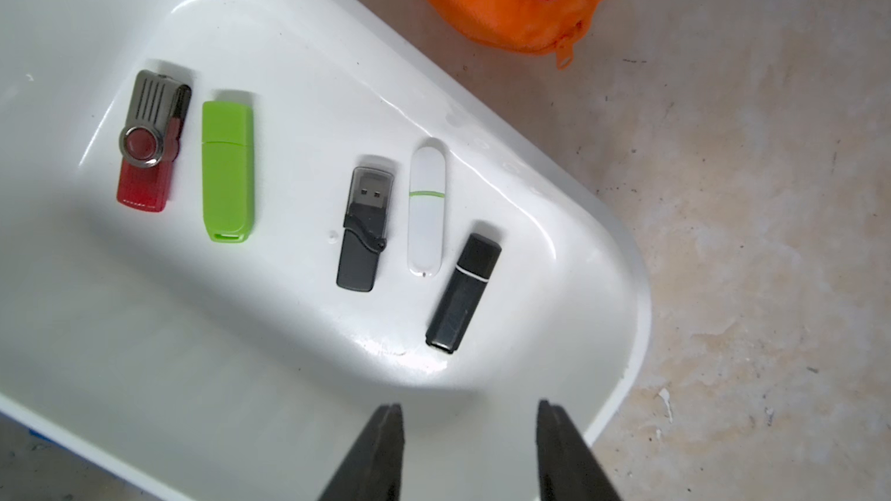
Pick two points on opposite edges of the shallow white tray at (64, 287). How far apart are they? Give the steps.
Physical size ≈ 16.3 cm
Edges: (121, 477), (380, 20)
Apparent size = √((380 - 121)² + (477 - 20)²) = 525 px
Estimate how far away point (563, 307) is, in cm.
20.2
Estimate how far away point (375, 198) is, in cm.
18.4
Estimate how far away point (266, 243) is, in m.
0.190
